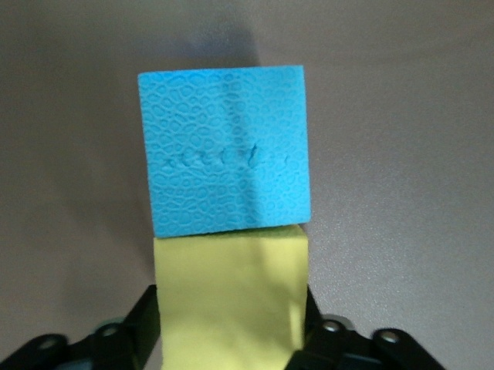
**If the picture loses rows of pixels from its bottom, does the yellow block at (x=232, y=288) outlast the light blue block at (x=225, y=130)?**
no

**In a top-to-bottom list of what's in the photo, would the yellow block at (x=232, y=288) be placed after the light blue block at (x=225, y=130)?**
yes

